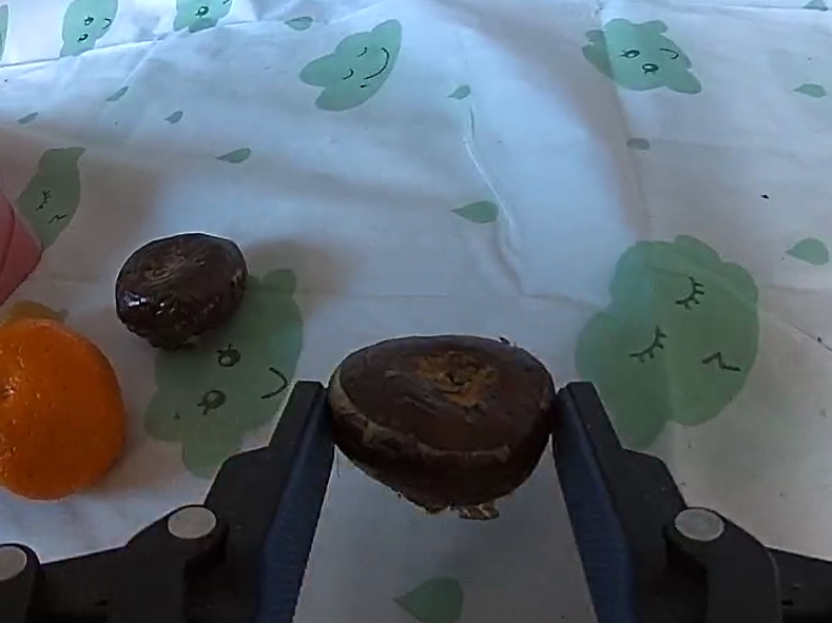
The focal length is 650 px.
<question>Planning a pinch grasp on the dark brown fruit: how wide is it in inches?</question>
<answer>~1.5in</answer>
<question>Give the depth of the cloud-print tablecloth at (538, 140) relative to the camera. Measure in inches.</question>
<answer>~8.4in</answer>
<question>need distance the dark brown fruit at (440, 422) to the cloud-print tablecloth
Measure in inches.</question>
<answer>~5.1in</answer>
